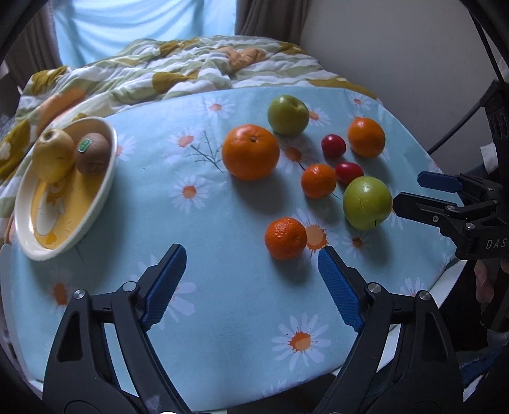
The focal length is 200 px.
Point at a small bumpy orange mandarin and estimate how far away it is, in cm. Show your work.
Pixel: (285, 235)
Edges: (265, 242), (306, 234)
Span in the image = √((306 − 265)² + (242 − 234)²) = 42 px
True span ≈ 3.4 cm
Depth = focal length × true span ÷ span in the image = 200 × 3.4 ÷ 42 = 16.2 cm
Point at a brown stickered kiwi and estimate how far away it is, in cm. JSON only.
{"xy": [92, 148], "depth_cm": 15.6}
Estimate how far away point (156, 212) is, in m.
0.177
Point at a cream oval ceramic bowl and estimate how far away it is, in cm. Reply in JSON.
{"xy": [94, 124], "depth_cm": 18.8}
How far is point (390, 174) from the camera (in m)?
0.243
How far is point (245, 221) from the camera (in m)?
0.184
